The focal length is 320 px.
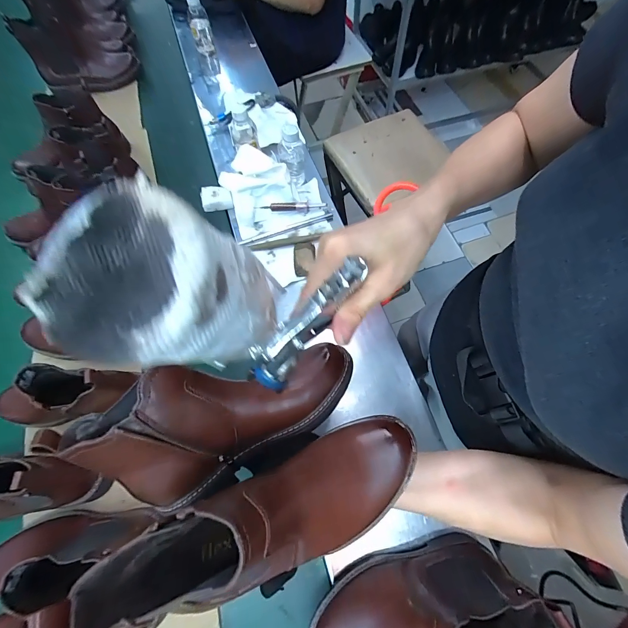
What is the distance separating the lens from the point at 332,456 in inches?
11.94

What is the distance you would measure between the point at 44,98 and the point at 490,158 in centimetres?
89.5

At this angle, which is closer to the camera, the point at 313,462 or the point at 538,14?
the point at 313,462

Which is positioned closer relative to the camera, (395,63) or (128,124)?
(128,124)

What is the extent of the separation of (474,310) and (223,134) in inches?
30.92

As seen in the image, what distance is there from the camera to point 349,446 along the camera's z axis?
31.6 cm

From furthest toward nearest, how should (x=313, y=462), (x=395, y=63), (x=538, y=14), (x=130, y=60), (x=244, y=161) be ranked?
(x=538, y=14)
(x=395, y=63)
(x=130, y=60)
(x=244, y=161)
(x=313, y=462)

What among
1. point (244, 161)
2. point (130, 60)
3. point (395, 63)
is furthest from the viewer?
point (395, 63)

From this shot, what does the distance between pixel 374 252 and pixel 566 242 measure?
0.436 feet

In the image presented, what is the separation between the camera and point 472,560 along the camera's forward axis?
0.396m

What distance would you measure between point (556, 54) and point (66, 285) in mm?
2522

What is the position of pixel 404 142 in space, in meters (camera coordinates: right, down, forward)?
(0.262, -0.489, 0.862)

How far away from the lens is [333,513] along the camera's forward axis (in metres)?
0.286

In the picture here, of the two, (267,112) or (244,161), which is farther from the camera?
(267,112)

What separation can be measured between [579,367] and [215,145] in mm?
868

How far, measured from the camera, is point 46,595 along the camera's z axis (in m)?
0.380

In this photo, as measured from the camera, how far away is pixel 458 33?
156.6 centimetres

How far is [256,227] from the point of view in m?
0.679

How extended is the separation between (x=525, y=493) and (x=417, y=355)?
15.22 inches

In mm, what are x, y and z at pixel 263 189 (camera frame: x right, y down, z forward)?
(-106, -270, 675)

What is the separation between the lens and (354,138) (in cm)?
84.3

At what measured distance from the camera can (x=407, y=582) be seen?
15.40 inches

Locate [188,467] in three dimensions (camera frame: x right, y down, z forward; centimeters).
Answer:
(-12.7, 15.6, 34.1)
